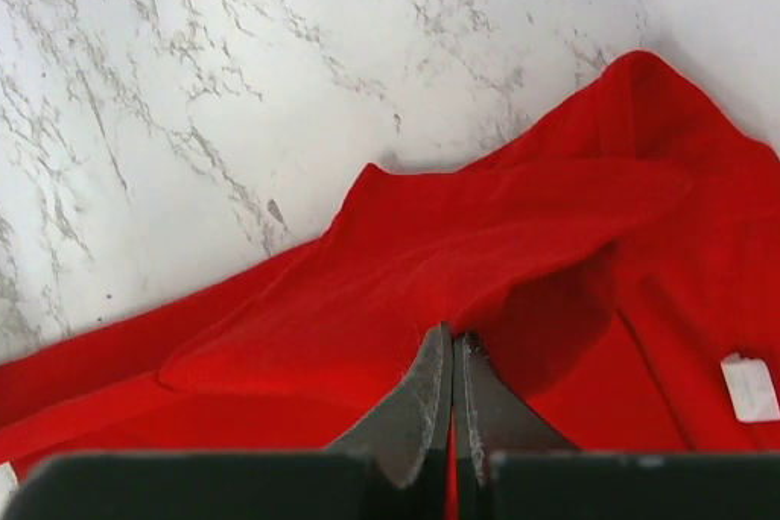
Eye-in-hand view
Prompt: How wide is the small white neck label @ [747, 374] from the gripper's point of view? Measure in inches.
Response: 0.6

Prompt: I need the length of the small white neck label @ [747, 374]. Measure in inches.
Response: 1.1

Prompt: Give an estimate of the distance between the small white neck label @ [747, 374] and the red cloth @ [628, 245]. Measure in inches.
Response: 2.8

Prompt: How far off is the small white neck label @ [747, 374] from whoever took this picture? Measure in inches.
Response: 9.4

